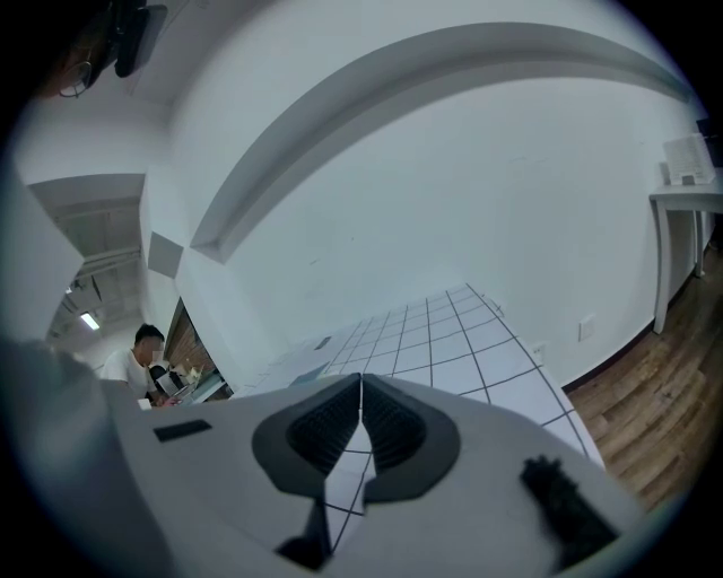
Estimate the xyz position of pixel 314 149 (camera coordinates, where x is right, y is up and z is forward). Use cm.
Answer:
(-17.6, 49.9, 49.3)

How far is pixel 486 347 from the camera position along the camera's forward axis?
222mm

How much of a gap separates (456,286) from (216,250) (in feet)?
3.91

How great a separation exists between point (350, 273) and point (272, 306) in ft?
1.47

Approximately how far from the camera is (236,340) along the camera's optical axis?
29.12 inches

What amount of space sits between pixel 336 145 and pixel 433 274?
0.54 m

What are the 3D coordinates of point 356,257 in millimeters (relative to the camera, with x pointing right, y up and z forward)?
(-26, 108, 571)

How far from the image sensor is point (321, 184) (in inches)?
20.78

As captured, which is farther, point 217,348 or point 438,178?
point 217,348

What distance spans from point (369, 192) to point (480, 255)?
0.39 m

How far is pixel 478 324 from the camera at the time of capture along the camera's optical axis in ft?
0.93

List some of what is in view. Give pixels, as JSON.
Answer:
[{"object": "person", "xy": [140, 350]}]

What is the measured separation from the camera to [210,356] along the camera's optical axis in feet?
2.73

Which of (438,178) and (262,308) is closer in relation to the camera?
(438,178)

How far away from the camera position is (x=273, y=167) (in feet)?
1.80

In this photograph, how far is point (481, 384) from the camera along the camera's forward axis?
0.562 feet

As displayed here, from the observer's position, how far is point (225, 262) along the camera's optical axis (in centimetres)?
78.9

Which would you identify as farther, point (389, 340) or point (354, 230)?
point (354, 230)
